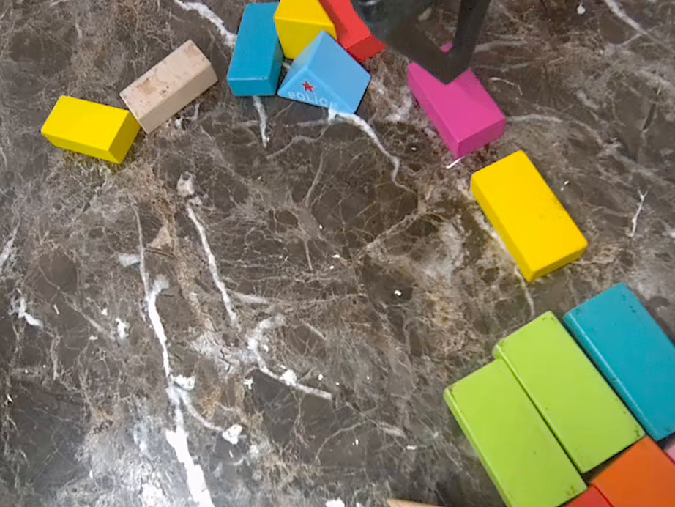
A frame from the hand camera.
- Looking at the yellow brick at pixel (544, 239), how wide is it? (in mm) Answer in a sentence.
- Width-wise, the yellow brick at pixel (544, 239) comes in at 32 millimeters.
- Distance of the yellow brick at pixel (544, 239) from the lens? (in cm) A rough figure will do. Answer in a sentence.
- Measured from the camera, the yellow brick at pixel (544, 239) is 24 centimeters away.
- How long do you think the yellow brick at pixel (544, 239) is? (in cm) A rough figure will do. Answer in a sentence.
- The overall length of the yellow brick at pixel (544, 239) works out to 6 centimeters.
